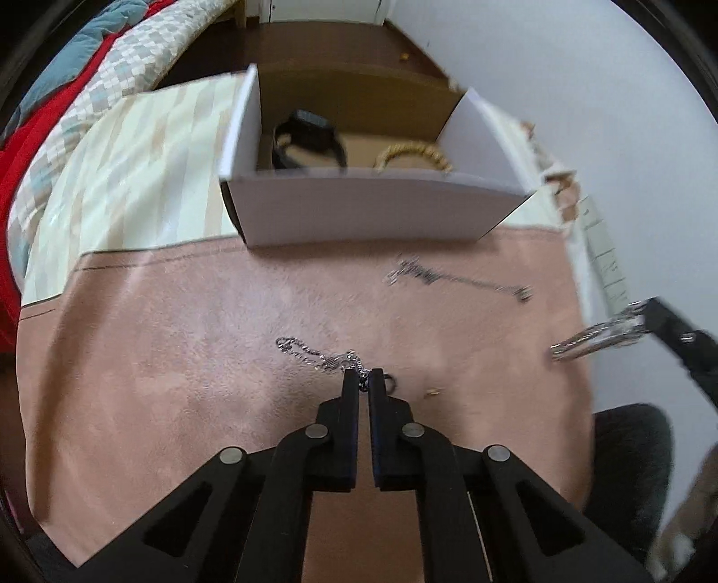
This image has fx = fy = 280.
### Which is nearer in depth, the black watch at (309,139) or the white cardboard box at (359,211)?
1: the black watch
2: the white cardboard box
2: the white cardboard box

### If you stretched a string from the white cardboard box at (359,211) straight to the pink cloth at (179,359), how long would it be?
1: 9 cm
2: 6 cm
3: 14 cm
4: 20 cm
3: 14 cm

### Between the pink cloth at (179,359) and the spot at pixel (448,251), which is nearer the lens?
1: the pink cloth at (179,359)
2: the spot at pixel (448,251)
1: the pink cloth at (179,359)

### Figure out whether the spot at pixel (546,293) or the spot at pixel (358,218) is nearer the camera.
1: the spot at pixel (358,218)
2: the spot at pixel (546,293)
1: the spot at pixel (358,218)

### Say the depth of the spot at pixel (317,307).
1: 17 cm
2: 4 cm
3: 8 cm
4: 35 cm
1: 17 cm

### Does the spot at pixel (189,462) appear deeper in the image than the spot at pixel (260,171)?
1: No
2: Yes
1: No

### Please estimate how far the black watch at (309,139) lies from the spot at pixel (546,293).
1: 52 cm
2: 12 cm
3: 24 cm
3: 24 cm

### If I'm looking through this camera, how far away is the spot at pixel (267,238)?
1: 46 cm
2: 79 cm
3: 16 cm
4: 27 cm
3: 16 cm

